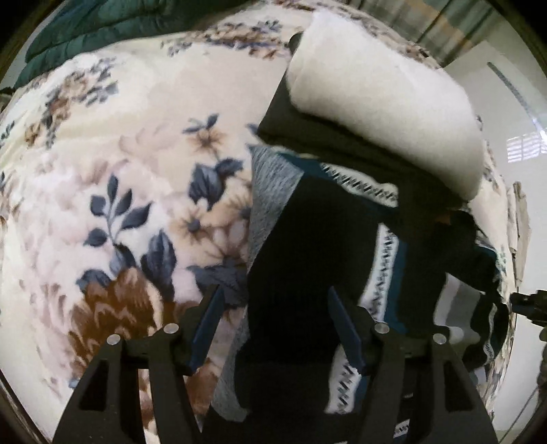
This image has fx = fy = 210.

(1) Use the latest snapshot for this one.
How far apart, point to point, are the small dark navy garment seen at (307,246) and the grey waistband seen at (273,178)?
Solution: That's roughly 2.1 inches.
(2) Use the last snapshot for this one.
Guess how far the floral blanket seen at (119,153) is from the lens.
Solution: I'd estimate 5.6 inches.
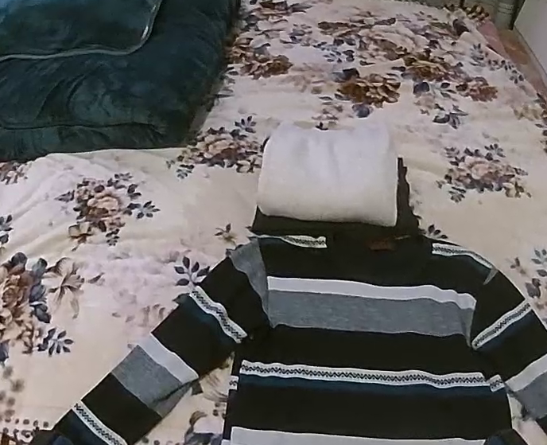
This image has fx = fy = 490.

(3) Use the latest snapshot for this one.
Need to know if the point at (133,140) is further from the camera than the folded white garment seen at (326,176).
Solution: Yes
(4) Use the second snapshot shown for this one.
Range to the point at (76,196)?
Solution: About 38.1 inches.
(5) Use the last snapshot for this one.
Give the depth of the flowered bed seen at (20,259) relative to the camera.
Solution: 34.2 inches, roughly.
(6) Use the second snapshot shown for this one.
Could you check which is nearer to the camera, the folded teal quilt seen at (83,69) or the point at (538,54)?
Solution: Going with the folded teal quilt seen at (83,69).
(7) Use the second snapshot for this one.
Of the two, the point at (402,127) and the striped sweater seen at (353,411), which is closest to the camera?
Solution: The striped sweater seen at (353,411) is nearer.
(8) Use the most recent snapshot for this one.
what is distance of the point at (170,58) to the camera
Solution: It's about 41.2 inches away.
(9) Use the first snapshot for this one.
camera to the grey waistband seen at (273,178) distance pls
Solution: That's 5.6 inches.
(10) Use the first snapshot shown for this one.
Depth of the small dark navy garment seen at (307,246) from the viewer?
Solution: Roughly 5.2 inches from the viewpoint.
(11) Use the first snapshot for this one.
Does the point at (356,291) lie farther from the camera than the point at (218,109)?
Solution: No
